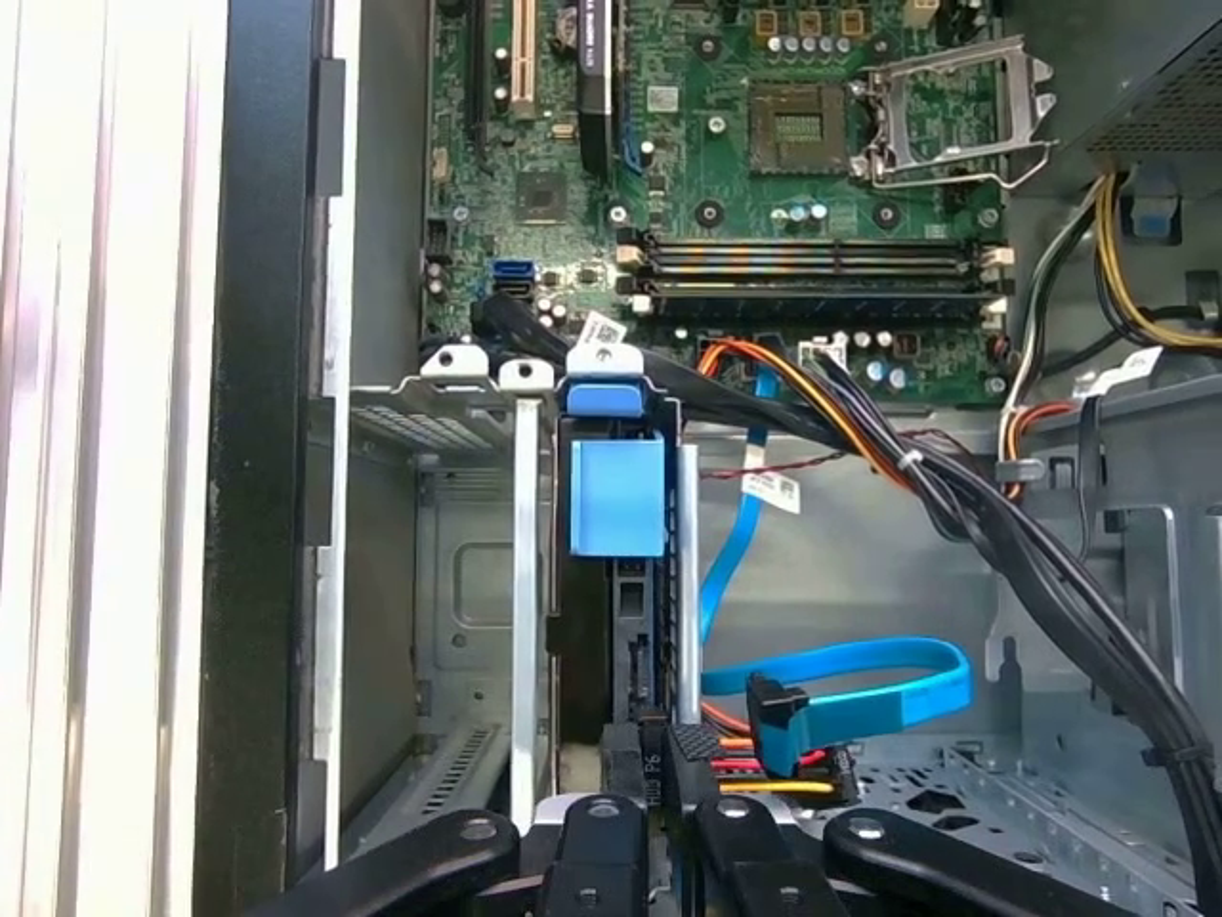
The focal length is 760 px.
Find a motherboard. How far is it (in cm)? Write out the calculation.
Location: (764, 172)
Edge pixels: (430, 193), (1003, 204)
Apparent size = sqrt((1003 - 430)^2 + (204 - 193)^2) = 573 px
Real size ≈ 24.3 cm
Distance = focal length * real size / apparent size = 760 * 24.3 / 573 = 32.2 cm
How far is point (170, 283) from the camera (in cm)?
33.7
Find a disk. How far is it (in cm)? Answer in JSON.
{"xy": [640, 633], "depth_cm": 17.3}
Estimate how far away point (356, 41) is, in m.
0.168
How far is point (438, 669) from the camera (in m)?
0.317
